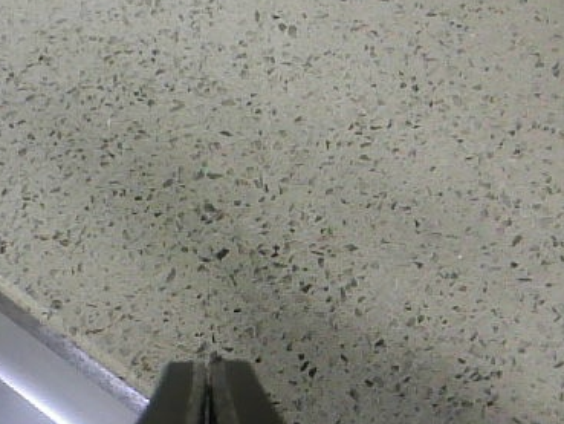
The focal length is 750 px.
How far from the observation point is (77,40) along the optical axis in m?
0.233

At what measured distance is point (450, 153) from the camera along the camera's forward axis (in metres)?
0.229

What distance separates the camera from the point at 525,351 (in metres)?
0.203

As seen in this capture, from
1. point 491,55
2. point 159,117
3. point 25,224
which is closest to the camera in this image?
point 25,224

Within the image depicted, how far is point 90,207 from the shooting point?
0.207m

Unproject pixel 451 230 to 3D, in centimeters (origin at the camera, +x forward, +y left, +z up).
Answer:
(21.7, -4.7, -0.5)

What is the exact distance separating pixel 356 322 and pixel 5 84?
0.125 metres

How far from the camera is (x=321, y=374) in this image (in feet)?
0.636

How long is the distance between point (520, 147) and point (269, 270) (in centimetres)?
8.5

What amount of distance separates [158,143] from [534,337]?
11.6cm

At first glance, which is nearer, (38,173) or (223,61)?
(38,173)

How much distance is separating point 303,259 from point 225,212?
0.026 m

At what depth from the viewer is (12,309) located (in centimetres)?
19.5

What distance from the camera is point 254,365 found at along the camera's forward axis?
193 millimetres

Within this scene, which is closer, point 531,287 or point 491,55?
point 531,287

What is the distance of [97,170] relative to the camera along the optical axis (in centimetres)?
21.3

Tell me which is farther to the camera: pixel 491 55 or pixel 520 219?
pixel 491 55

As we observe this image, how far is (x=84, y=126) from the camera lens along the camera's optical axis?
0.719 ft

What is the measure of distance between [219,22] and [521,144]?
3.93 inches

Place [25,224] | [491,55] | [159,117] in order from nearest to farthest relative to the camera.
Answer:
[25,224] → [159,117] → [491,55]

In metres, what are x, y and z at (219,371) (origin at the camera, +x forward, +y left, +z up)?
(0.107, 0.009, -0.023)

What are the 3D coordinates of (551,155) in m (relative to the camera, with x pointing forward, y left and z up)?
(0.232, -0.078, 0.016)

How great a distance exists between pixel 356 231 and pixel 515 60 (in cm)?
8.1
